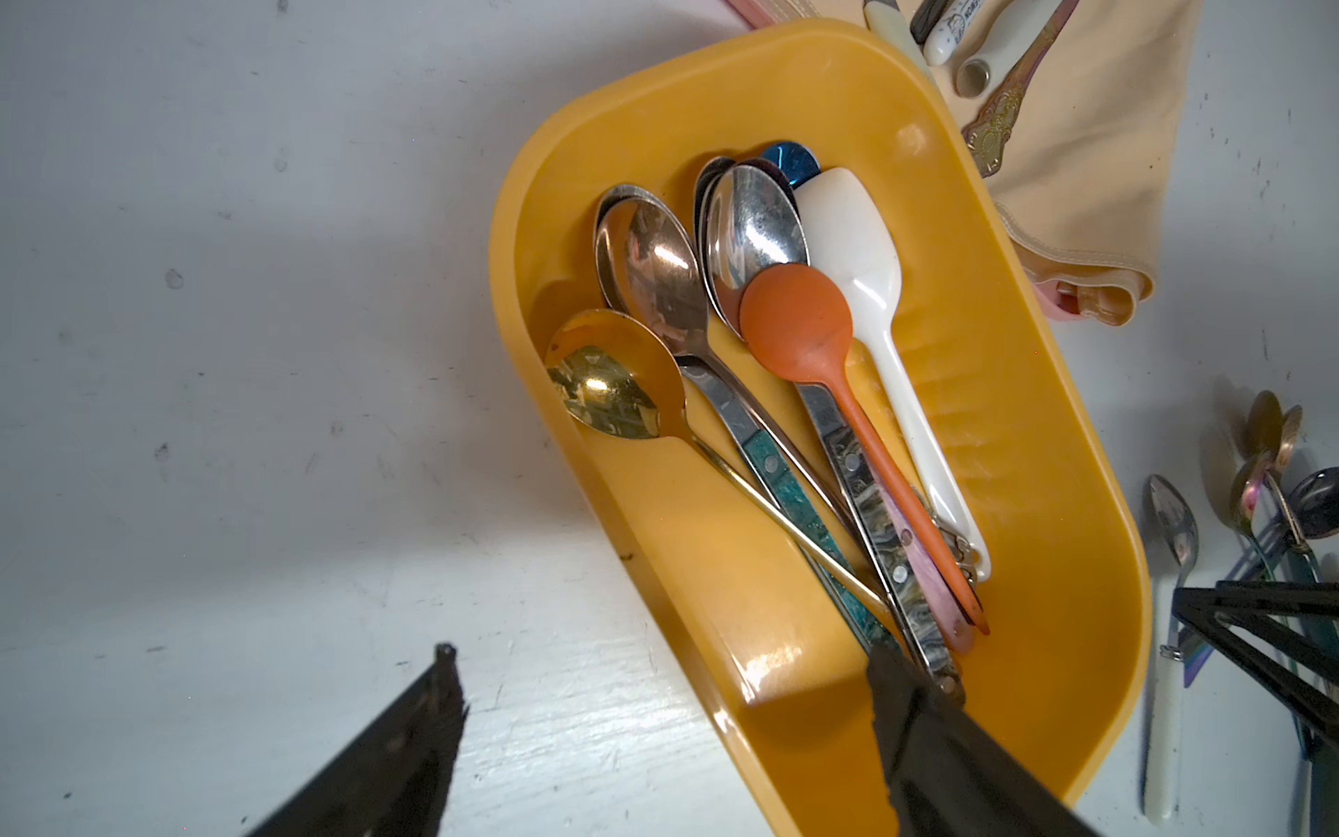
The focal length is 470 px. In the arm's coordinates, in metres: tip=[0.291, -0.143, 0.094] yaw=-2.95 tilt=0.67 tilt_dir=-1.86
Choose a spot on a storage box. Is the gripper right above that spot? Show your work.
Storage box: at (1050, 406)
Going straight down, the gripper lands at: (587, 581)
Offset right in the picture ≈ 0.156 m
Offset up in the picture ≈ 0.060 m
Picture right, in the arm's axes = (cos(yaw), sin(yaw)) = (cos(-2.95), sin(-2.95)) = (-0.982, -0.190)
Picture up, in the arm's axes = (-sin(yaw), cos(yaw)) = (0.190, -0.982)
Move = offset right × picture right + offset up × picture up = 0.156 × (-0.982, -0.190) + 0.060 × (0.190, -0.982) = (-0.142, -0.089) m
New position = tip + move = (0.291, -0.143) + (-0.142, -0.089) = (0.149, -0.232) m
Length of the move = √((-0.142)² + (-0.089)²) = 0.168 m
Lined up (within 0.02 m)? 0.168 ≥ 0.02, so no
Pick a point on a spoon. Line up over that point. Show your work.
Spoon: at (1173, 521)
Going straight down, the gripper lands at: (587, 581)
Offset right in the picture ≈ 0.361 m
Offset up in the picture ≈ 0.008 m
Picture right, in the arm's axes = (cos(yaw), sin(yaw)) = (cos(-2.95), sin(-2.95)) = (-0.982, -0.190)
Picture up, in the arm's axes = (-sin(yaw), cos(yaw)) = (0.190, -0.982)
Move = offset right × picture right + offset up × picture up = 0.361 × (-0.982, -0.190) + 0.008 × (0.190, -0.982) = (-0.353, -0.076) m
New position = tip + move = (0.291, -0.143) + (-0.353, -0.076) = (-0.062, -0.219) m
Length of the move = √((-0.353)² + (-0.076)²) = 0.361 m
Lined up before moving (within 0.02 m)? 0.361 ≥ 0.02, so no
